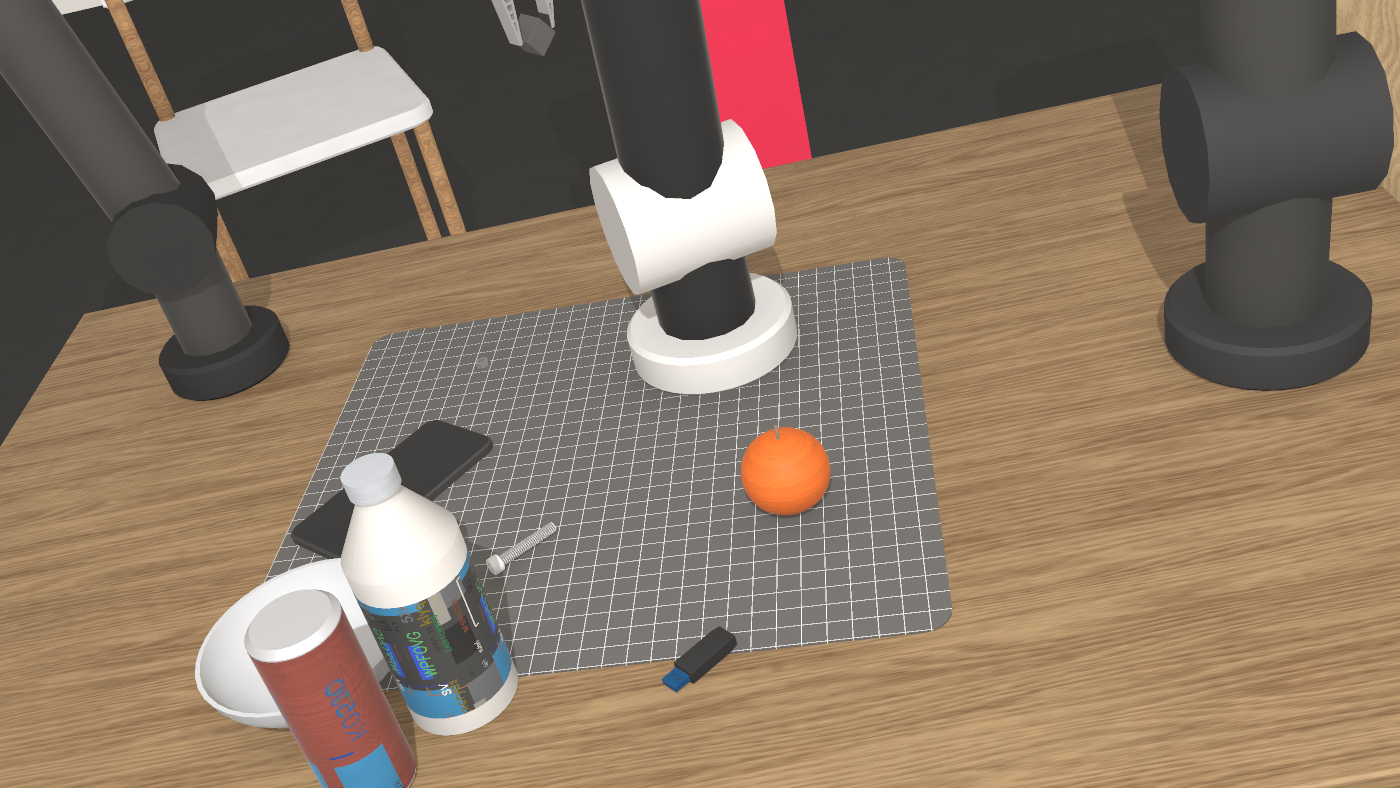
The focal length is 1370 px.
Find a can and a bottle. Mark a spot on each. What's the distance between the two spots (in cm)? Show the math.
Can: at (328, 692), depth ≈ 73.0 cm
Bottle: at (424, 602), depth ≈ 76.4 cm
Gap across the image ≈ 6.1 cm
Depth gap = 76.4 − 73.0 = 3.4 cm
Distance = √(gap across the image² + depth gap²) = √(6.1² + 3.4²) = 7.0 cm
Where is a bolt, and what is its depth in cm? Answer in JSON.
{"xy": [520, 548], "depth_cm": 94.0}
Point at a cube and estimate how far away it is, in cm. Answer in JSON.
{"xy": [535, 34], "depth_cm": 140.6}
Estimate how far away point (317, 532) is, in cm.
100.4
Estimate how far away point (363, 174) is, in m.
3.299
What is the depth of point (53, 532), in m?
1.095
